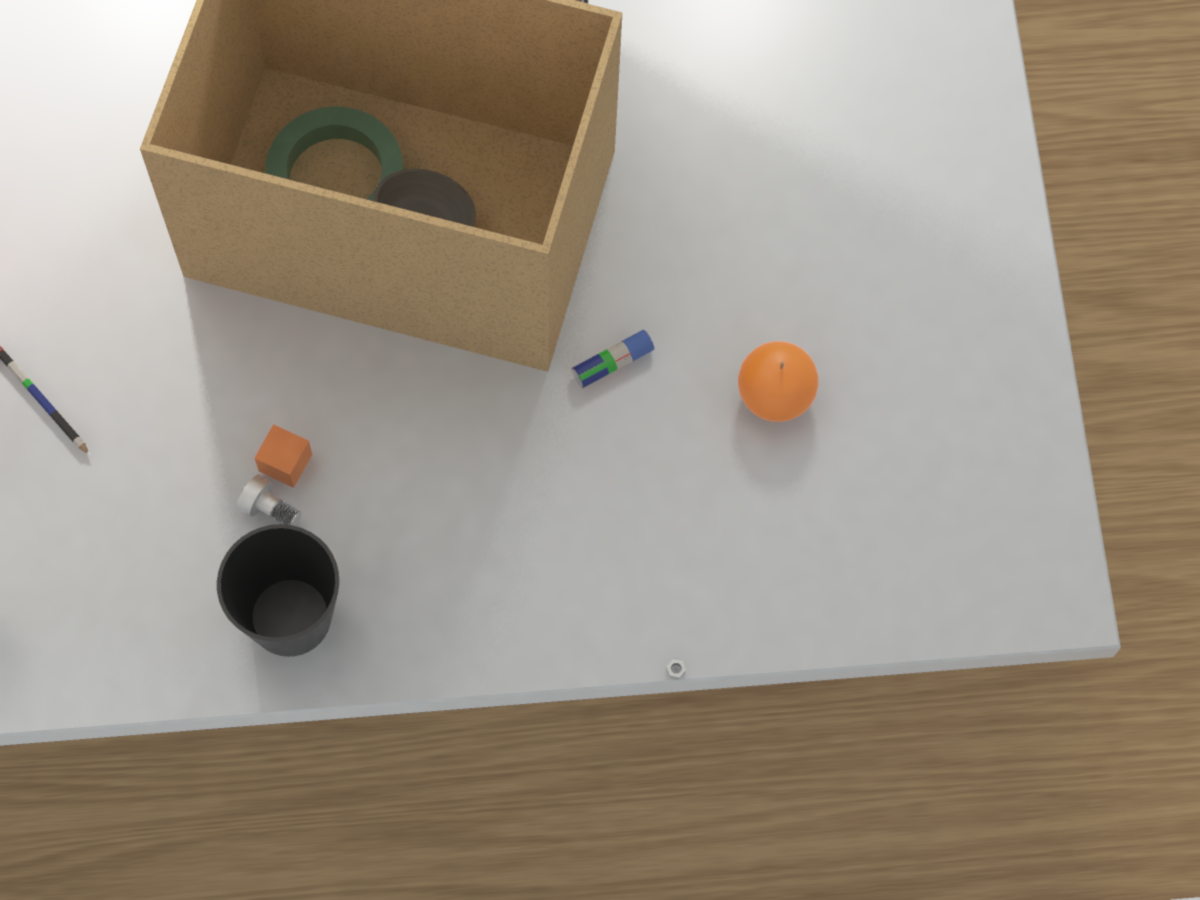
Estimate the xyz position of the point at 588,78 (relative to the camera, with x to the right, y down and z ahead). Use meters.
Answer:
(-0.009, -0.284, 1.856)

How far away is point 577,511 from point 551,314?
0.16m

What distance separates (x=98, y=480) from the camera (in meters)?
1.86

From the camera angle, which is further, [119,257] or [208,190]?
[119,257]

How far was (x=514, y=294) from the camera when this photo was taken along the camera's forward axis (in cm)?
177.8

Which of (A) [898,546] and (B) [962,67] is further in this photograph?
(B) [962,67]

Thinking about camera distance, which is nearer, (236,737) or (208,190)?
(208,190)

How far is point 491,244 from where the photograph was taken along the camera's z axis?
1.71 m

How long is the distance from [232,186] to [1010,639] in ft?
2.19

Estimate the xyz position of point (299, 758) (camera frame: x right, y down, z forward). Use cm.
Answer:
(-30.0, 30.8, 242.6)

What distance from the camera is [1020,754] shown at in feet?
8.01

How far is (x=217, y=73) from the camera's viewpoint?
184.6cm

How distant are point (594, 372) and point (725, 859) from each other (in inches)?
27.78

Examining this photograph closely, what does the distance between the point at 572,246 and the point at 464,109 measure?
0.630 feet

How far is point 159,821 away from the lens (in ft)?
7.88

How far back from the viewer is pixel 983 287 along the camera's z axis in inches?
76.15

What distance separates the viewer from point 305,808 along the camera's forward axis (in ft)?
7.90
